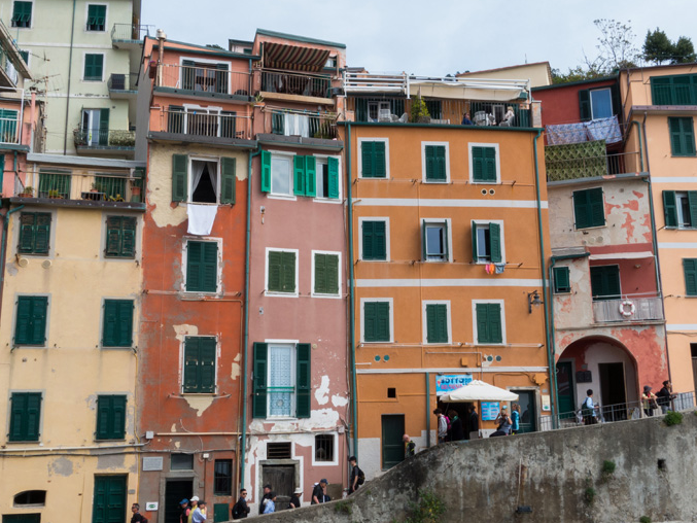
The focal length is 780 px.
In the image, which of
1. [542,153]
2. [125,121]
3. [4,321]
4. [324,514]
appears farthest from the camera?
[125,121]

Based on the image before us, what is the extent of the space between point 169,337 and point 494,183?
12709 millimetres

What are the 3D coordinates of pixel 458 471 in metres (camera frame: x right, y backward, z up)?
(2.98, -20.92, -5.65)

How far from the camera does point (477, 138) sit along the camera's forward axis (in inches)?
1139

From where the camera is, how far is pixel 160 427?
24.4m

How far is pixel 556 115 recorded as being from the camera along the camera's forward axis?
1306 inches

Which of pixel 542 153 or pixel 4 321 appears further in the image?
pixel 542 153

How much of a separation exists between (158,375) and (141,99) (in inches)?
487

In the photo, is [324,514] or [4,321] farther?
[4,321]

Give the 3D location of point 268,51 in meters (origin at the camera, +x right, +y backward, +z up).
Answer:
(-3.15, -31.31, 8.28)

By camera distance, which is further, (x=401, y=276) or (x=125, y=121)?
(x=125, y=121)

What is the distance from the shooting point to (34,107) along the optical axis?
90.2 feet

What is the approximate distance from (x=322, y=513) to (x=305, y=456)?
5.13 meters

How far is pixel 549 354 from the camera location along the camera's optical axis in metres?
27.2

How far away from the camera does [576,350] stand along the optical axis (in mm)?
29946

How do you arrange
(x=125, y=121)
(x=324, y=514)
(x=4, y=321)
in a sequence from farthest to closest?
1. (x=125, y=121)
2. (x=4, y=321)
3. (x=324, y=514)

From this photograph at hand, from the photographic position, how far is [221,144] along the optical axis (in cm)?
2719

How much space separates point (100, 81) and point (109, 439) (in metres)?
23.9

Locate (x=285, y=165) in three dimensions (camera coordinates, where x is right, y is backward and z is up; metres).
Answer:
(-2.19, -27.78, 3.39)

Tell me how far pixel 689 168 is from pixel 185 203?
19.1m

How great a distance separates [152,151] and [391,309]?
965cm

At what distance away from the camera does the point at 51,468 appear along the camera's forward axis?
2353 cm

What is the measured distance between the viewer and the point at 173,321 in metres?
25.3
